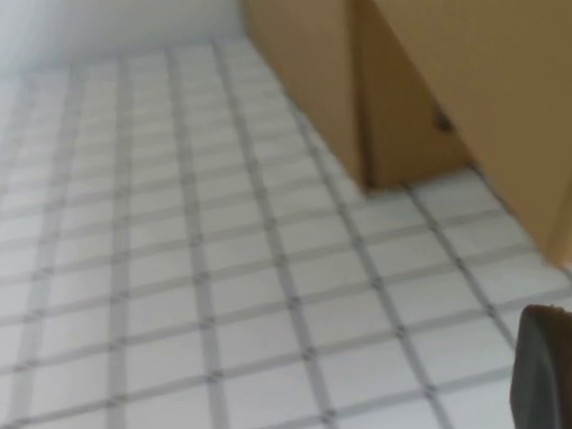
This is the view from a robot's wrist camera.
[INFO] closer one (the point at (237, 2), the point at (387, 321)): the point at (387, 321)
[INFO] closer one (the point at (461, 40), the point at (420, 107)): the point at (461, 40)
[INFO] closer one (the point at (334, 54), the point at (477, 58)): the point at (477, 58)
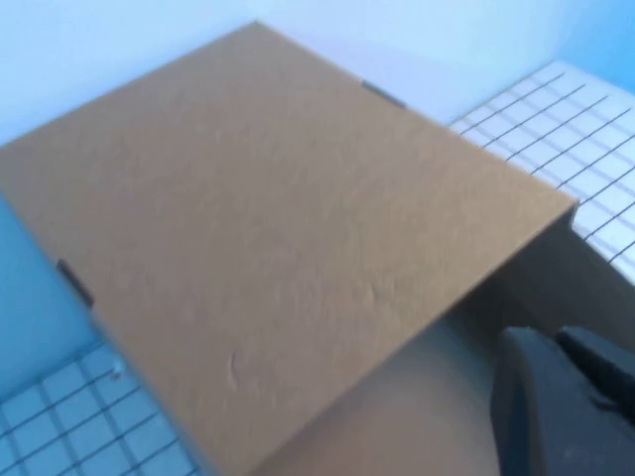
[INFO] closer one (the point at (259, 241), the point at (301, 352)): the point at (301, 352)
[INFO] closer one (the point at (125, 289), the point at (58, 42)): the point at (125, 289)
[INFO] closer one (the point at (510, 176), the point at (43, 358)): the point at (510, 176)
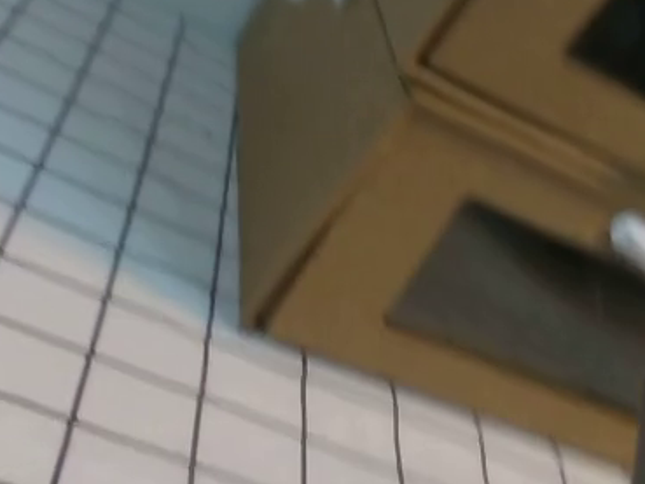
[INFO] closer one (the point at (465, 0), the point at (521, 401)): the point at (465, 0)
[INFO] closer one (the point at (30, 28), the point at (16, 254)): the point at (16, 254)
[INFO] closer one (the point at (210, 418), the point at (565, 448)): the point at (210, 418)
